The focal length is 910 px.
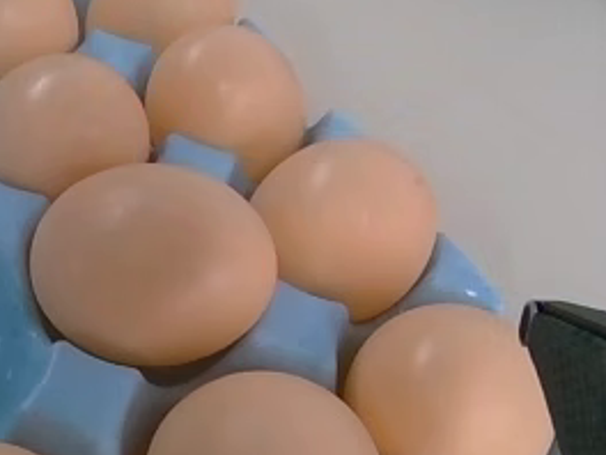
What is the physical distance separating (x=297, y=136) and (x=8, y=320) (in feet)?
0.312

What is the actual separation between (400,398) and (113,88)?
0.098 meters

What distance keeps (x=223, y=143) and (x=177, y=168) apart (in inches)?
1.32

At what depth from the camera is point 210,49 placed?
228mm

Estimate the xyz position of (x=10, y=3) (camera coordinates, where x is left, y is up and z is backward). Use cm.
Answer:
(7.6, 5.8, -23.1)

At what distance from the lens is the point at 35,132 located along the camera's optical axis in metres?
0.199

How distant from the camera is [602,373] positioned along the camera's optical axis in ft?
0.301

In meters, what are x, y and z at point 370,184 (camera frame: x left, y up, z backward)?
(-0.014, 0.009, -0.205)

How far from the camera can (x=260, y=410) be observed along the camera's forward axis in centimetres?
15.3

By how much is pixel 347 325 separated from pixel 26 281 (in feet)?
0.222

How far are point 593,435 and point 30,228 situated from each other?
0.124 m

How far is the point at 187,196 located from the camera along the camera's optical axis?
0.178 metres

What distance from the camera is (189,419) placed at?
15.3cm

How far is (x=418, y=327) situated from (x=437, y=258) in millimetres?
35

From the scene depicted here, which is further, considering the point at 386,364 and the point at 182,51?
the point at 182,51

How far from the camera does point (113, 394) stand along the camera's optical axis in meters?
0.158

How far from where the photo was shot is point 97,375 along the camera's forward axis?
160mm

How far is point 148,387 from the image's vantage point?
0.538ft

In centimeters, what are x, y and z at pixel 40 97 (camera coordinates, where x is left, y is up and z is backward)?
(6.0, 3.0, -20.3)

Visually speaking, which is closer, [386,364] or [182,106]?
[386,364]
